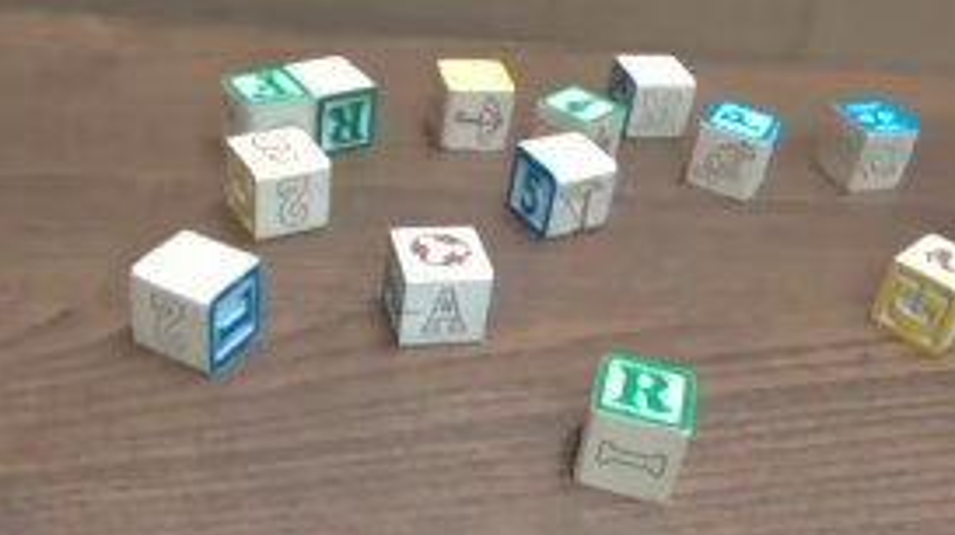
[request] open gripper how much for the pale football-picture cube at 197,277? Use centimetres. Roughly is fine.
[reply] Around 4 cm across.
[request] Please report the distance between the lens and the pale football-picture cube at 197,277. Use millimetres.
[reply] I'd estimate 357 mm.
